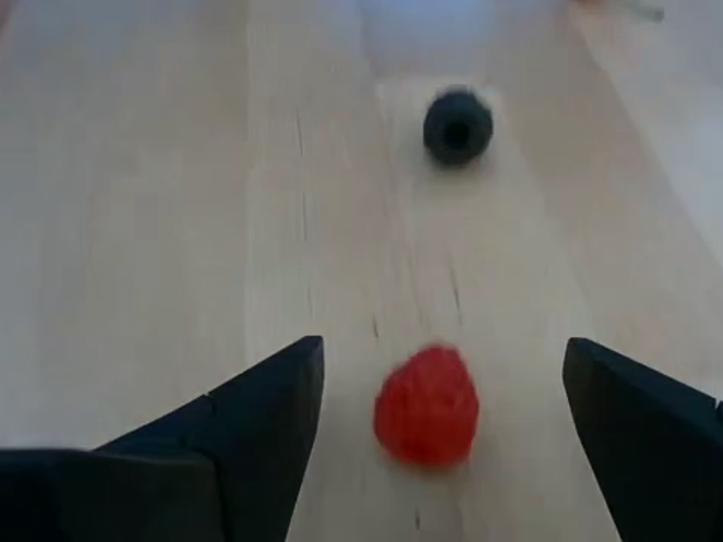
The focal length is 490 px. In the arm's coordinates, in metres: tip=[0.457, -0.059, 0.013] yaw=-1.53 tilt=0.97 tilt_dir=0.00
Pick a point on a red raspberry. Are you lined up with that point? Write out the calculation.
Red raspberry: at (427, 402)
Spot straight below the gripper: (447, 366)
Offset right in the image ≈ -0.005 m
Offset up in the image ≈ -0.008 m
Image right, in the arm's axes = (cos(yaw), sin(yaw)) = (cos(-1.53), sin(-1.53)) = (0.041, -0.999)
Image up, in the arm's axes = (-sin(yaw), cos(yaw)) = (0.999, 0.041)
Move = offset right × image right + offset up × image up = -0.005 × (0.041, -0.999) + (-0.008) × (0.999, 0.041) = (-0.008, 0.005) m
Goal = tip + move = (0.457, -0.059) + (-0.008, 0.005) = (0.449, -0.054) m
Distance to move = √((-0.008)² + 0.005²) = 0.009 m
Lined up (within 0.02 m)? 0.009 < 0.02, so yes
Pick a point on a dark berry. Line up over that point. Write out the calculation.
Dark berry: at (458, 125)
Spot straight below the gripper: (447, 366)
Offset right in the image ≈ 0.007 m
Offset up in the image ≈ 0.085 m
Image right, in the arm's axes = (cos(yaw), sin(yaw)) = (cos(-1.53), sin(-1.53)) = (0.041, -0.999)
Image up, in the arm's axes = (-sin(yaw), cos(yaw)) = (0.999, 0.041)
Move = offset right × image right + offset up × image up = 0.007 × (0.041, -0.999) + 0.085 × (0.999, 0.041) = (0.085, -0.004) m
Goal = tip + move = (0.457, -0.059) + (0.085, -0.004) = (0.542, -0.063) m
Distance to move = √(0.085² + (-0.004)²) = 0.085 m
Lined up to begin with (within 0.02 m)? 0.085 ≥ 0.02, so no
